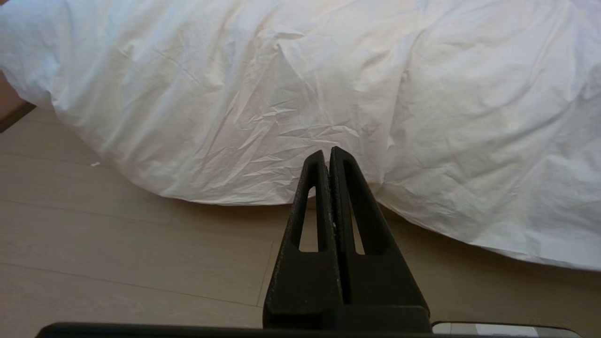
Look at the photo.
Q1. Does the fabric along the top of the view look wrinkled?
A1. Yes, it's wrinkled.

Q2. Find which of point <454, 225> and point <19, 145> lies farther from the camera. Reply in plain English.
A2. Point <19, 145>, it's more distant.

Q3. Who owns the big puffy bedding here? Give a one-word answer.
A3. Unknown

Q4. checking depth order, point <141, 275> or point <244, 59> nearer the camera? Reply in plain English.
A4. Should be point <244, 59>.

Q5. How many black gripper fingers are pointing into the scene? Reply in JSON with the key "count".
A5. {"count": 2}

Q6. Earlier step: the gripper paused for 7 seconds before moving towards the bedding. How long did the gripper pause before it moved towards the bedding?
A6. The gripper paused for 7 seconds.

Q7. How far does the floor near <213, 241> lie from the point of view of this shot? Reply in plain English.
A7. 88.0 cm, roughly.

